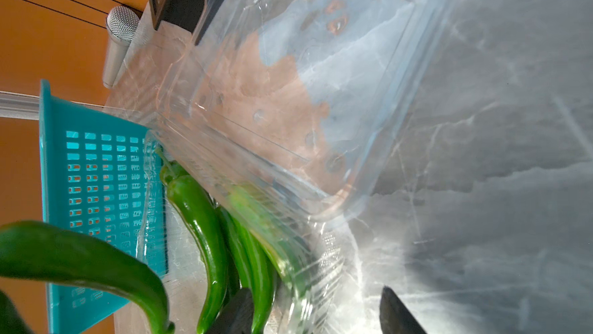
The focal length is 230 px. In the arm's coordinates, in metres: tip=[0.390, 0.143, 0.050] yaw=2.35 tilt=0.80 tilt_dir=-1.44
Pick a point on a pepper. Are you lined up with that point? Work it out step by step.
Pepper: at (50, 254)
Where the gripper would land, going straight down: (360, 269)
Offset right in the picture ≈ -0.091 m
Offset up in the picture ≈ 0.016 m
Picture right, in the arm's axes = (cos(yaw), sin(yaw)) = (cos(2.35), sin(2.35)) = (-0.703, 0.711)
Picture up, in the arm's axes = (-sin(yaw), cos(yaw)) = (-0.711, -0.703)
Move = offset right * picture right + offset up * picture up = -0.091 * (-0.703, 0.711) + 0.016 * (-0.711, -0.703) = (0.053, -0.076) m
New position = tip + move = (0.390, 0.143) + (0.053, -0.076) = (0.443, 0.067) m
Distance to move = sqrt(0.053^2 + (-0.076)^2) = 0.093 m
Lined up (within 0.02 m)? 0.093 >= 0.02, so no
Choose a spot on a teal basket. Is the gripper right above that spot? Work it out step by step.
Teal basket: at (92, 146)
Where the gripper would land, going straight down: (360, 269)
Offset right in the picture ≈ -0.287 m
Offset up in the picture ≈ 0.072 m
Picture right, in the arm's axes = (cos(yaw), sin(yaw)) = (cos(2.35), sin(2.35)) = (-0.703, 0.711)
Picture up, in the arm's axes = (-sin(yaw), cos(yaw)) = (-0.711, -0.703)
Move = offset right * picture right + offset up * picture up = -0.287 * (-0.703, 0.711) + 0.072 * (-0.711, -0.703) = (0.151, -0.255) m
New position = tip + move = (0.390, 0.143) + (0.151, -0.255) = (0.541, -0.112) m
Distance to move = sqrt(0.151^2 + (-0.255)^2) = 0.296 m
Lined up (within 0.02 m)? 0.296 >= 0.02, so no
